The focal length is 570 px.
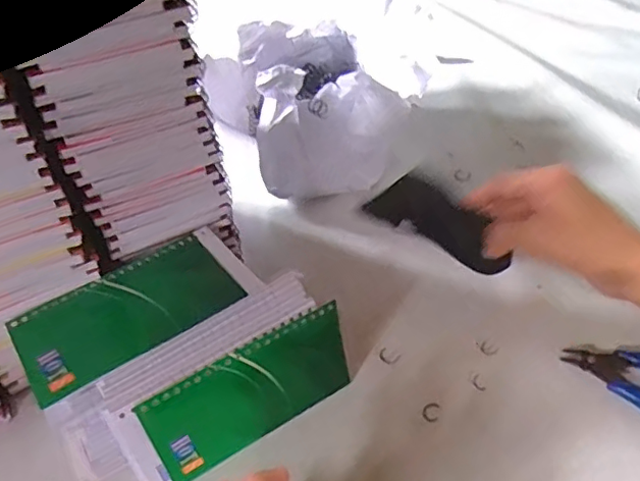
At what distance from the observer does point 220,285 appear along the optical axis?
36.8 cm

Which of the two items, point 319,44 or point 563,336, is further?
point 319,44

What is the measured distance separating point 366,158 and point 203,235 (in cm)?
18.2

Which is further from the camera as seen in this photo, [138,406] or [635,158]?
[635,158]

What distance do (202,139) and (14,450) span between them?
0.24 m

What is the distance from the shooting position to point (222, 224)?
0.42 m

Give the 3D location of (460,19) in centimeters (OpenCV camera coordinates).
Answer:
(19.0, -30.0, 76.9)

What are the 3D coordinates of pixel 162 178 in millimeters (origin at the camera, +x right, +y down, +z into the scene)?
(-103, -40, 371)

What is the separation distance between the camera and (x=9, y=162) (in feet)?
0.99

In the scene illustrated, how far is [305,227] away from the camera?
51.1 cm

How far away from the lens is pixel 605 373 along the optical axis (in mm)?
377

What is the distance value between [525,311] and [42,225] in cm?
33.4

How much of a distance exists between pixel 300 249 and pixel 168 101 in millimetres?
197

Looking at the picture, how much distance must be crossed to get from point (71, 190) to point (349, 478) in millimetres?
243

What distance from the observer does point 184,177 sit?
0.38m

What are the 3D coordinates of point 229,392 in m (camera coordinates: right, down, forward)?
(-0.054, 0.091, 0.338)

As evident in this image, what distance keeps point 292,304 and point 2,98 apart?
19.1cm

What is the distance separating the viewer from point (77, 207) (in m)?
0.35

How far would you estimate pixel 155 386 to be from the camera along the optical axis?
0.31 meters

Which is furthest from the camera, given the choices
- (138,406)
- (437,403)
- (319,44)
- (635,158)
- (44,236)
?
(319,44)

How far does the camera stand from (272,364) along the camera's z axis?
13.58 inches

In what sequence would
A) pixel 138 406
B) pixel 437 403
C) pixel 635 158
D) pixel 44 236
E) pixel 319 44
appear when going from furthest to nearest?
pixel 319 44 → pixel 635 158 → pixel 437 403 → pixel 44 236 → pixel 138 406

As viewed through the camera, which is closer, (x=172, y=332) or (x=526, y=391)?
(x=172, y=332)
